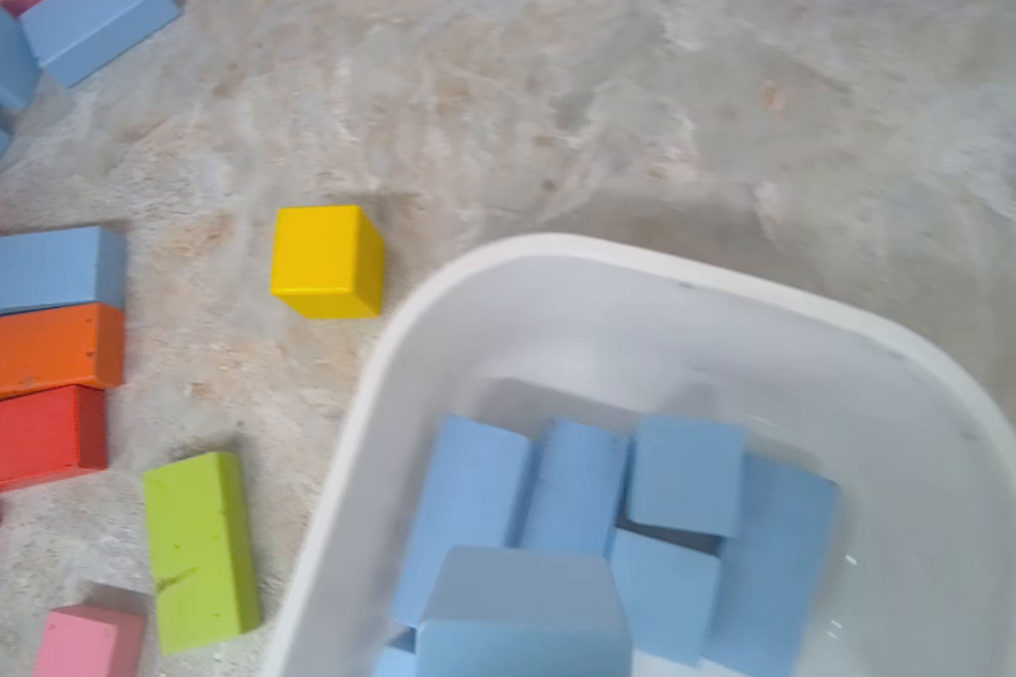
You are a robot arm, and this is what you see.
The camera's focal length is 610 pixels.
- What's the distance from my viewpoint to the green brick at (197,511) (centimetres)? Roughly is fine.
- 22 cm
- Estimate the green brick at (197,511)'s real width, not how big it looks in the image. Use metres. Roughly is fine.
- 0.03 m
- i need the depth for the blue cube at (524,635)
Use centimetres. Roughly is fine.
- 8 cm
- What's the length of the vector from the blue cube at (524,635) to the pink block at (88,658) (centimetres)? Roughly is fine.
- 21 cm
